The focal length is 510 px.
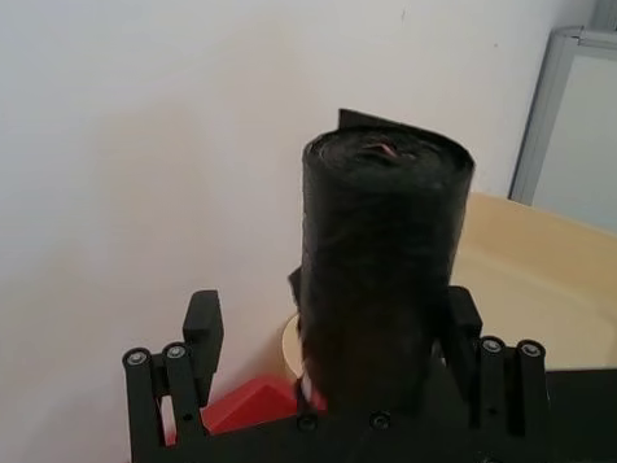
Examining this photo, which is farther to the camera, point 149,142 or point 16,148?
point 149,142

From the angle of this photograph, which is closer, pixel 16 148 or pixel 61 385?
pixel 16 148

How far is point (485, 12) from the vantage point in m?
0.506

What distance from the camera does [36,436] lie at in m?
0.229

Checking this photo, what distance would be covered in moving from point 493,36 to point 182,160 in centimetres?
42.4

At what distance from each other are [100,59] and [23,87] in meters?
0.032

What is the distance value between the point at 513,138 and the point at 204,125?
630mm

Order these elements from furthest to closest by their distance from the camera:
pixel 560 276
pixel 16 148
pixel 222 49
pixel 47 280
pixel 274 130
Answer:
pixel 560 276 → pixel 274 130 → pixel 222 49 → pixel 47 280 → pixel 16 148

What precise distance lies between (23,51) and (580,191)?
80.9 cm

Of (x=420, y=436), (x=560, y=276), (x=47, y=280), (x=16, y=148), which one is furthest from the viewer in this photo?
(x=560, y=276)

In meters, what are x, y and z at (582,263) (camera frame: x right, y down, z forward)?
(0.298, 0.035, 0.546)

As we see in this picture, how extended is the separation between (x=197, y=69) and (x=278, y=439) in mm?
187

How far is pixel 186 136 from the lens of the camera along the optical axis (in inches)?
9.99

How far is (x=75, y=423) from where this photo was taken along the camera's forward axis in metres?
0.247

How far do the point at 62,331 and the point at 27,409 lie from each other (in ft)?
0.120

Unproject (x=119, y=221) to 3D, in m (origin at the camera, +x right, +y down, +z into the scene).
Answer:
(-0.087, -0.005, 0.236)

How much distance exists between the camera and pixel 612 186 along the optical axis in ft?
2.518

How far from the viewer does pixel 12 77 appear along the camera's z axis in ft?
0.588

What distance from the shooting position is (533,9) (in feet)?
2.078

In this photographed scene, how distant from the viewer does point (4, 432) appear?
214mm

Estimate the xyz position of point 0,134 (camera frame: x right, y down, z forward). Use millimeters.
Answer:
(-108, -34, 182)

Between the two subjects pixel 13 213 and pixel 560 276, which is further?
pixel 560 276

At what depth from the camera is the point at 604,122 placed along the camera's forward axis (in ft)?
2.438
